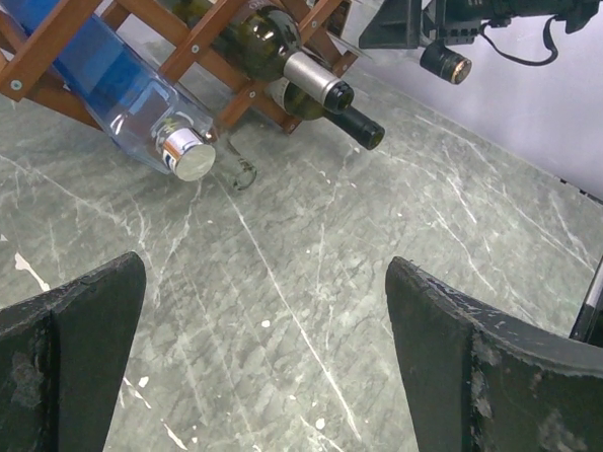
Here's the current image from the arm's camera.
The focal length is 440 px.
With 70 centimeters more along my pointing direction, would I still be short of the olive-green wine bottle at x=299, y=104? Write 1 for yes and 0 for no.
0
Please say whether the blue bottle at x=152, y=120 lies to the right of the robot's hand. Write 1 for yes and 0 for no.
0
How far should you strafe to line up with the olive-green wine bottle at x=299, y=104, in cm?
Right 2.4 centimeters.
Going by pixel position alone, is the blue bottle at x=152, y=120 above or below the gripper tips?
Above.
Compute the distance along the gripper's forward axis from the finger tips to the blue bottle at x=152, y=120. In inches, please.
6.7 inches.
